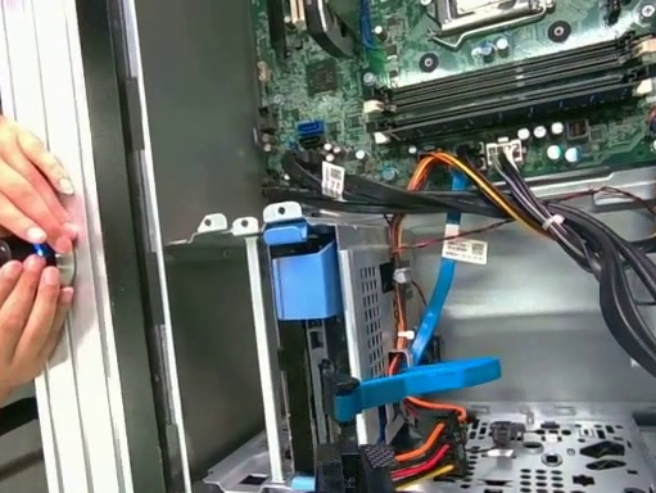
The camera sees the spot at pixel (500, 44) at a depth of 307 millimetres.
The depth of the spot at pixel (402, 190) is 271 millimetres.
The estimated distance from the spot at pixel (457, 143) to the spot at pixel (127, 312) is 214 millimetres.
The spot at pixel (595, 337) has a depth from the camera of 313 millimetres.
